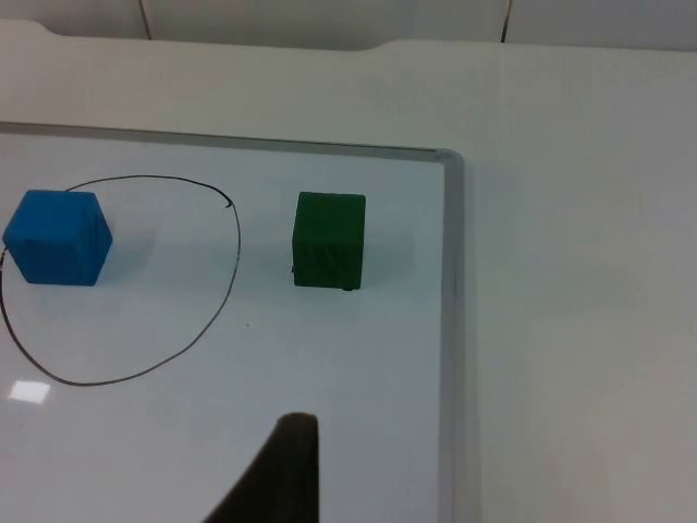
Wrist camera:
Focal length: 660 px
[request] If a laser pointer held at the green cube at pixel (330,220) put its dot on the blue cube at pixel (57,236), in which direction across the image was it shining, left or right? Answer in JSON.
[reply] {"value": "left"}
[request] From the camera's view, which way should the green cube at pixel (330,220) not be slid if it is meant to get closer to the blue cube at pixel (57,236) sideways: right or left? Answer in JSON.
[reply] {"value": "right"}
